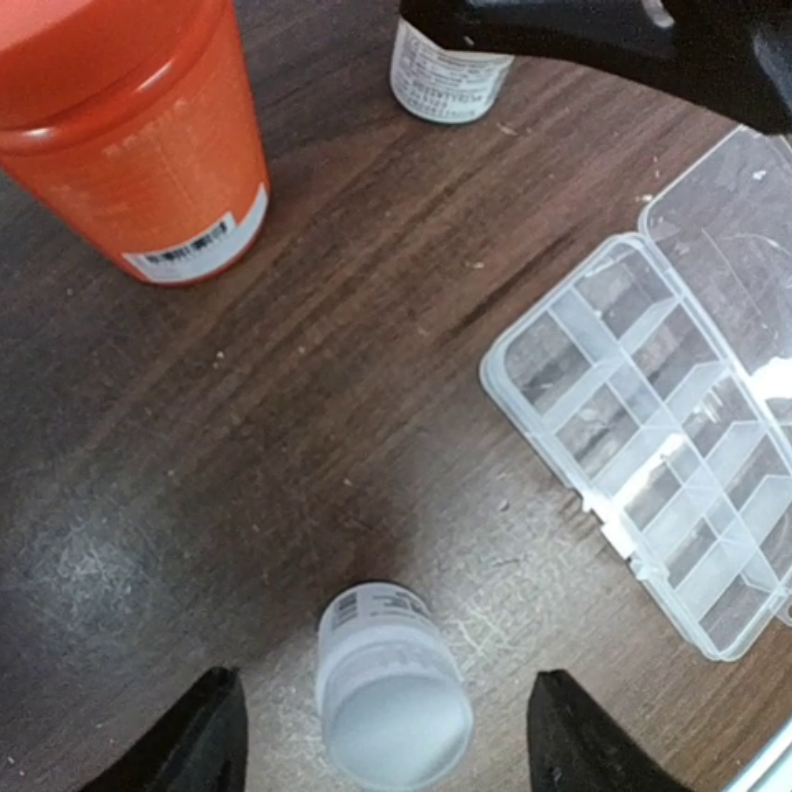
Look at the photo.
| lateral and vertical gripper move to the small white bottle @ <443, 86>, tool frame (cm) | 1.5 to the right / 11.3 up |
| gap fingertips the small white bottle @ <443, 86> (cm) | 15.2 |
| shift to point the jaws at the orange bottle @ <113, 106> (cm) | 3.9 to the left / 9.9 up |
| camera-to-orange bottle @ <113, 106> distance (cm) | 6.4 |
